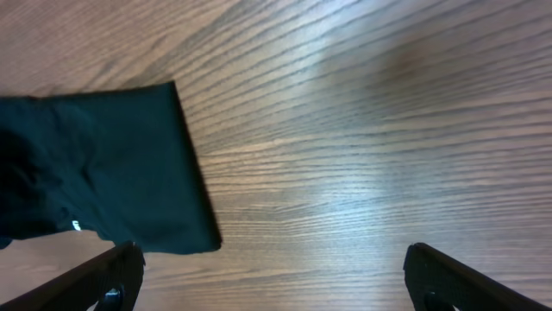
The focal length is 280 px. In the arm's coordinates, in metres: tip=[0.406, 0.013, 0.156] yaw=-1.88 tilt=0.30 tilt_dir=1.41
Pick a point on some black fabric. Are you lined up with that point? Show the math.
Black fabric: at (100, 168)
Going straight down, the gripper lands at: (332, 111)
Gap right in the image ≈ -0.273 m
Gap up in the image ≈ -0.098 m
Image right, in the arm's axes = (cos(yaw), sin(yaw)) = (cos(-1.88), sin(-1.88)) = (-0.304, -0.953)
Image up, in the arm's axes = (-sin(yaw), cos(yaw)) = (0.953, -0.304)
Move = gap right × image right + gap up × image up = -0.273 × (-0.304, -0.953) + (-0.098) × (0.953, -0.304) = (-0.010, 0.290) m
Goal = tip + move = (0.406, 0.013) + (-0.010, 0.290) = (0.396, 0.303) m
Length of the move = √((-0.010)² + 0.290²) = 0.290 m
Lined up (within 0.02 m)? 0.290 ≥ 0.02, so no
